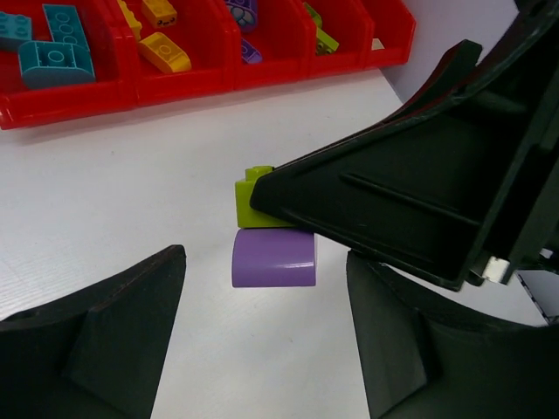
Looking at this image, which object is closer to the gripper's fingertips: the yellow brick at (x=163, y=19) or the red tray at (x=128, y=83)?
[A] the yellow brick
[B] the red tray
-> B
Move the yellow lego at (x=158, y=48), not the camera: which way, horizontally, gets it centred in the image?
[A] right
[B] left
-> A
